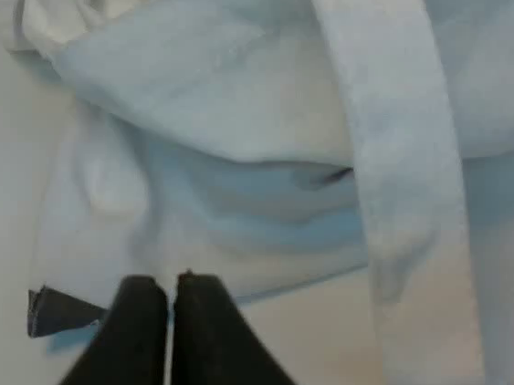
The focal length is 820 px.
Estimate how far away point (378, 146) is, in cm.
20.6
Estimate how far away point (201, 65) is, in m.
0.234
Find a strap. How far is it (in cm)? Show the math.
Position in the image: (387, 110)
Edges: (353, 168), (457, 143)
Apparent size = √((457 - 353)² + (168 - 143)²) = 107 px
Actual size ≈ 2.6 cm
Distance = focal length · actual size / apparent size = 820 · 2.6 / 107 = 19.9 cm
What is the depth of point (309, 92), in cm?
23.5
